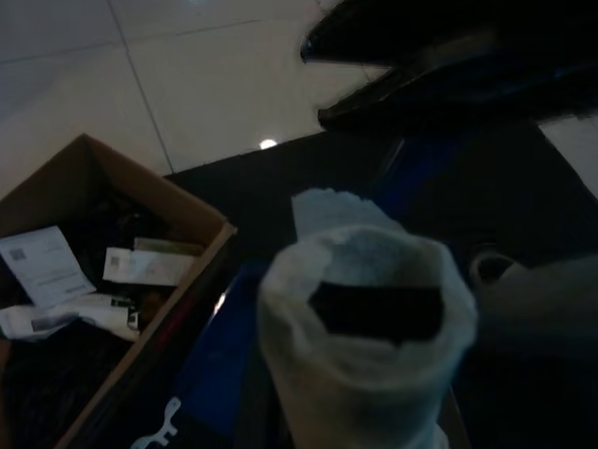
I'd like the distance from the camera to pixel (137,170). 55.7 centimeters
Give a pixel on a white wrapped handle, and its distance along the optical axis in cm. (371,339), 7.6 centimeters
